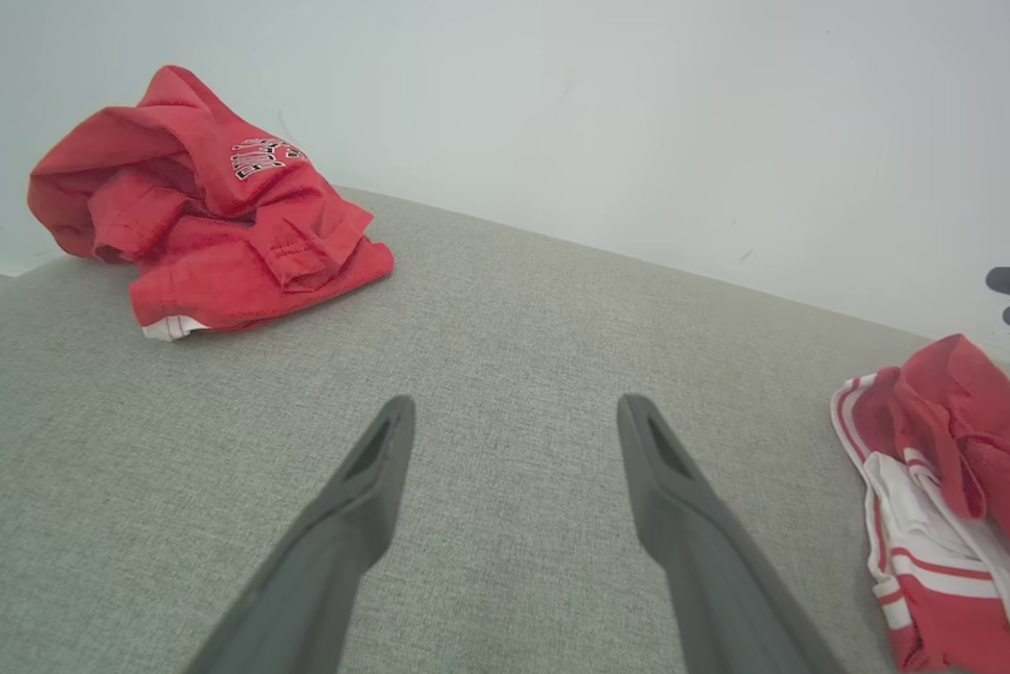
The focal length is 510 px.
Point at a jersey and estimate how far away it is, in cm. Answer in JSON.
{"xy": [207, 208], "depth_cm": 27.7}
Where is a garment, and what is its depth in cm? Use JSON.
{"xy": [978, 520], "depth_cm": 23.6}
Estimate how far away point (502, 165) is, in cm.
59.9
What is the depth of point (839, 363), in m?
0.378
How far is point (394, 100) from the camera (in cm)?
57.1
